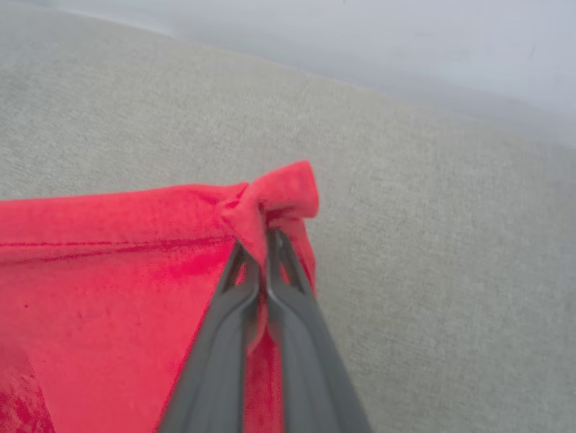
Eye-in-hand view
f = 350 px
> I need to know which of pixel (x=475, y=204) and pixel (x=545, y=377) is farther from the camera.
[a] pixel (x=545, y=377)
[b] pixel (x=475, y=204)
[b]
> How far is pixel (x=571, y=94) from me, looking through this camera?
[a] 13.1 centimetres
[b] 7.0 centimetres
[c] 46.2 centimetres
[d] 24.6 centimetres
[c]
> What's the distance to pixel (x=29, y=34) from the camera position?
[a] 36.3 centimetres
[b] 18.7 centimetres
[a]
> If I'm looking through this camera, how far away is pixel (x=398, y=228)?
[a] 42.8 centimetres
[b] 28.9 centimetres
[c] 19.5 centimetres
[b]
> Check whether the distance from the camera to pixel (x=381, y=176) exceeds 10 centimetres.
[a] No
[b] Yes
[b]
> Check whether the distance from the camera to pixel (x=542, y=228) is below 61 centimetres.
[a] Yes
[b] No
[a]
